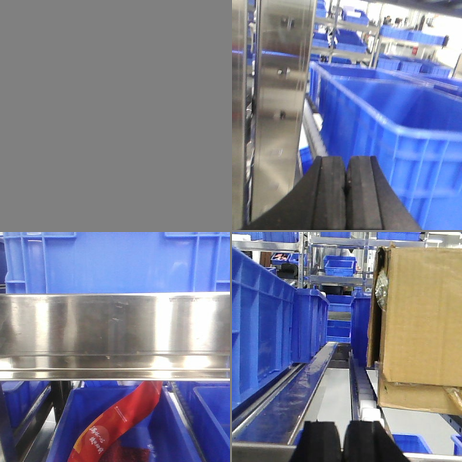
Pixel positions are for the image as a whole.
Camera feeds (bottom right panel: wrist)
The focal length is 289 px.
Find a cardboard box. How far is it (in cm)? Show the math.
Position in the image: (447, 320)
Edges: (448, 248), (448, 414)
Span in pixels = 414 − 248 = 166 px
Actual span ≈ 18.8 cm
Depth = focal length × actual span ÷ span in pixels = 289 × 18.8 ÷ 166 = 32.7 cm
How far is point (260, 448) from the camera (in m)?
0.188
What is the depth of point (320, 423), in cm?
10.6
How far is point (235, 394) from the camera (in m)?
0.298
